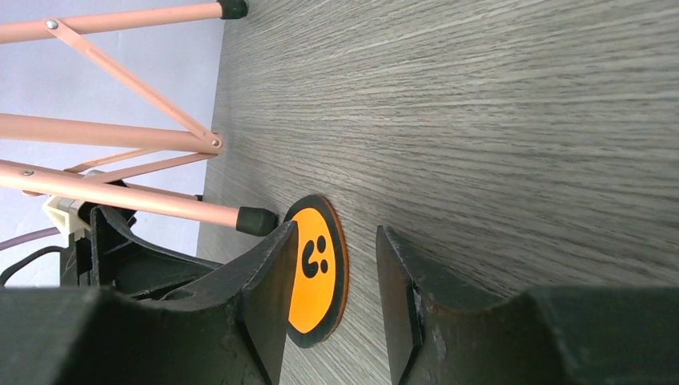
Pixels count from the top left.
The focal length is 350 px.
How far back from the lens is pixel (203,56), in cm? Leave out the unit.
46.9
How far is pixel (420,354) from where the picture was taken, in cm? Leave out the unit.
6.9
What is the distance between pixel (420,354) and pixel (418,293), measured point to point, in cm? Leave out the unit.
1.3
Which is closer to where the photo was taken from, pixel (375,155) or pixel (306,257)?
pixel (375,155)
